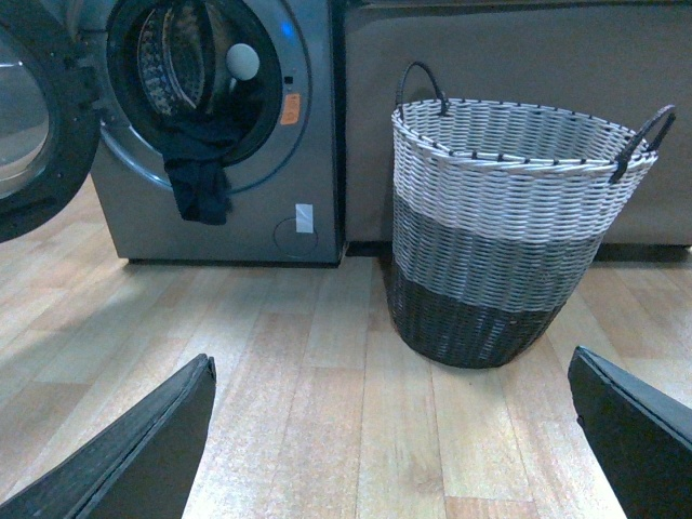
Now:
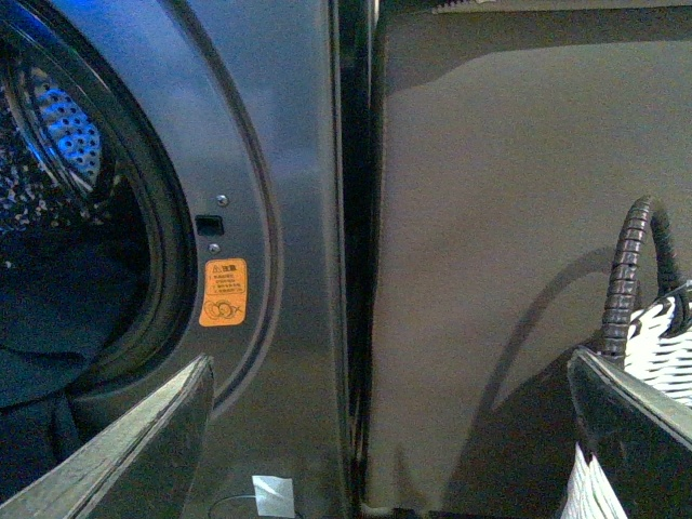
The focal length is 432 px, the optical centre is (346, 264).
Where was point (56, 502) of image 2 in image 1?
on the gripper
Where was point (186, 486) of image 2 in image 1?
on the gripper
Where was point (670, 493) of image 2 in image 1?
on the gripper
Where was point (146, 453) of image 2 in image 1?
on the gripper
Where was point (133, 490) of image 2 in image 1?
on the gripper
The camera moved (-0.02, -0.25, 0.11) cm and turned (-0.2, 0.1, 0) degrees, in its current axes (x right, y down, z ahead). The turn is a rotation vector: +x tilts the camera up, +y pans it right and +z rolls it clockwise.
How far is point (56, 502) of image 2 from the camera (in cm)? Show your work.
Match in image 1: it moves with the camera, so can't triangulate
Depth by eye ≈ 5.9 cm
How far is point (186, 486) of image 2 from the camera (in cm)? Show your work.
Match in image 1: it moves with the camera, so can't triangulate
Depth by eye ≈ 8.7 cm
